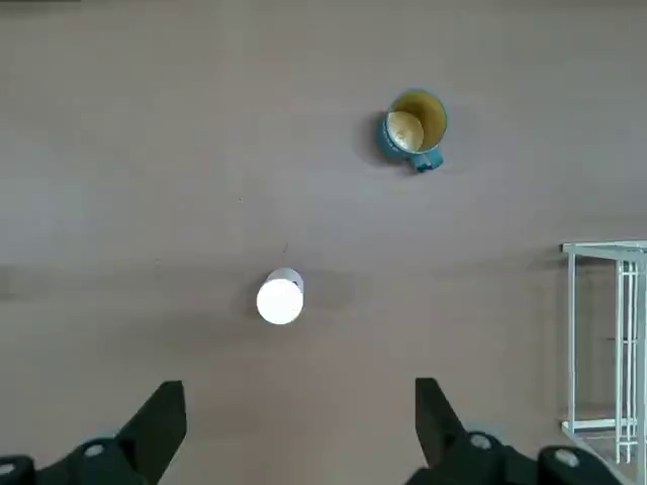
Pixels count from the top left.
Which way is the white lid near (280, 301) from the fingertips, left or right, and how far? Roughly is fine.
Left 5 centimeters

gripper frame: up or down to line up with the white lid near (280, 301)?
Down

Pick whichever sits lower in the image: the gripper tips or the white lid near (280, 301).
The gripper tips

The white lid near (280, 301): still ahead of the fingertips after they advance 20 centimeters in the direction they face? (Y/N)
Y

